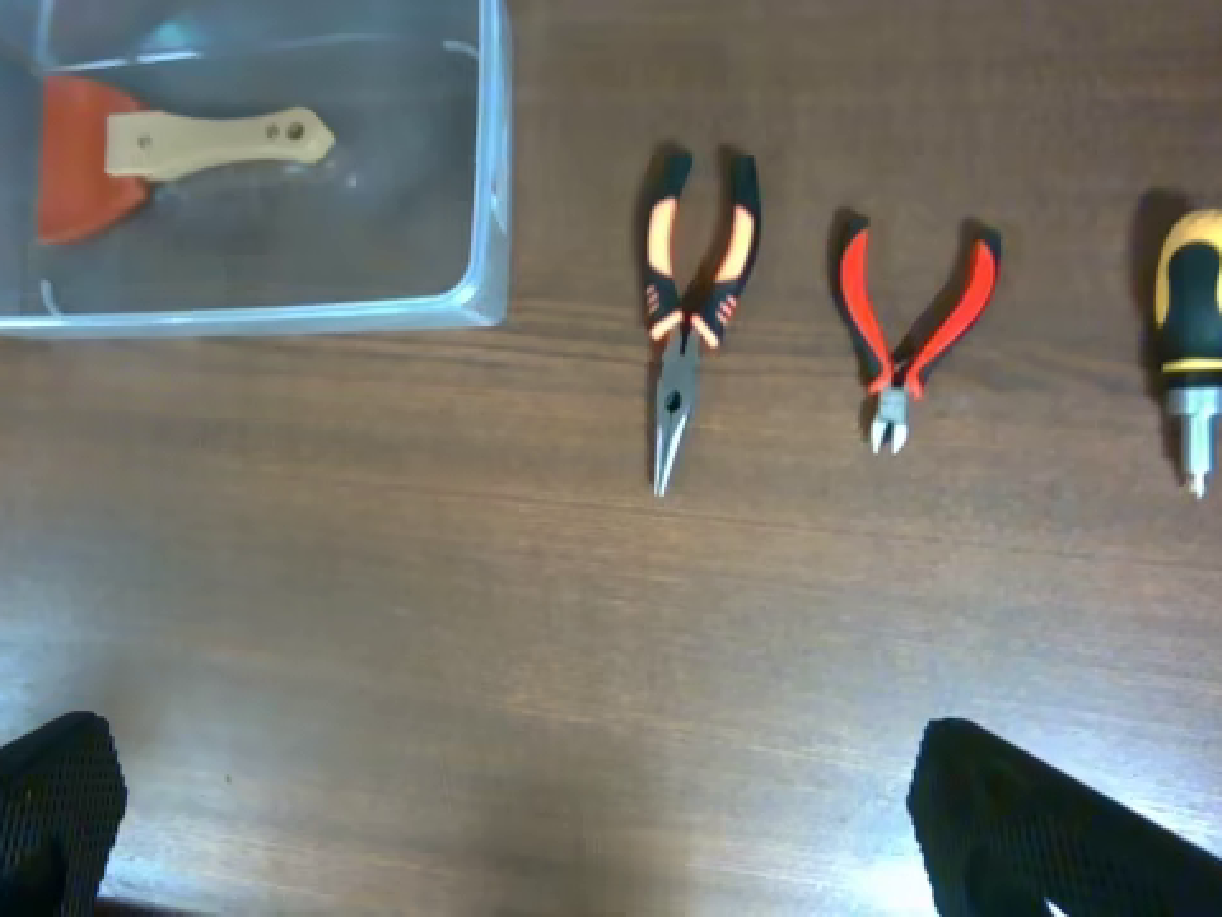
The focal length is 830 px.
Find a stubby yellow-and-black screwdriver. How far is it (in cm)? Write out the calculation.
Location: (1197, 306)
Edge pixels: (1201, 210), (1201, 497)
Apparent span = 497 − 210 = 287 px
Actual span ≈ 12.4 cm
Distance = focal length × actual span ÷ apparent span = 830 × 12.4 ÷ 287 = 35.9 cm
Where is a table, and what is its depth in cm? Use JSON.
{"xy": [523, 803], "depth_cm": 41.7}
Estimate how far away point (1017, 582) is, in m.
0.38
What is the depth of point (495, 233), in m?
0.37
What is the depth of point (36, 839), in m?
0.08
